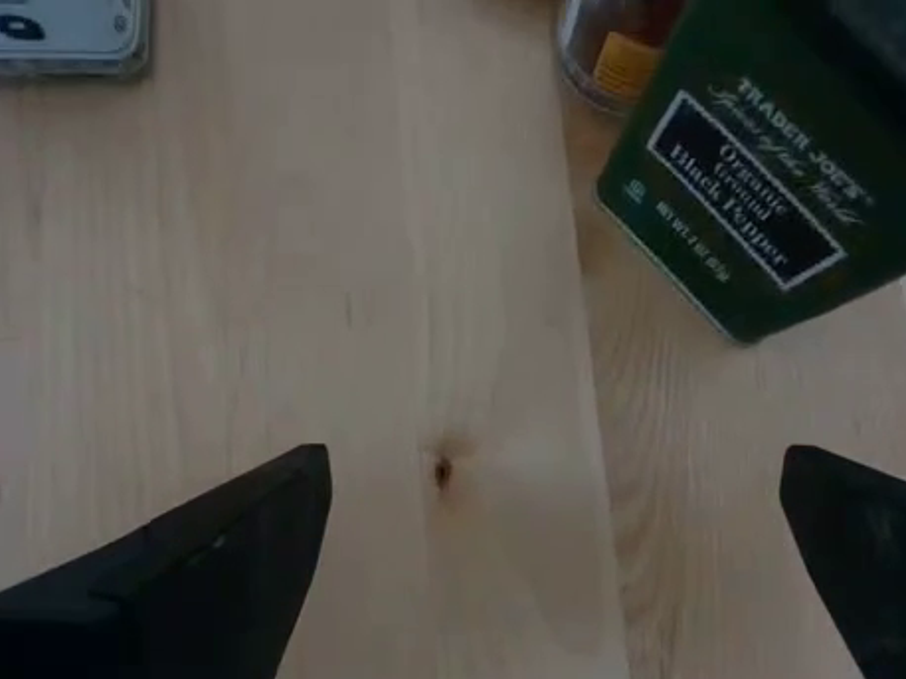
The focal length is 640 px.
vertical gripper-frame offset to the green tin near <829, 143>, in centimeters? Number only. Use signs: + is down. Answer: -5.4
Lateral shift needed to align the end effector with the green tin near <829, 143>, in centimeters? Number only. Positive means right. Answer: 4.1
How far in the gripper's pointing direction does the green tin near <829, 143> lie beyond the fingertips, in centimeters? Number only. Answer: 0.9
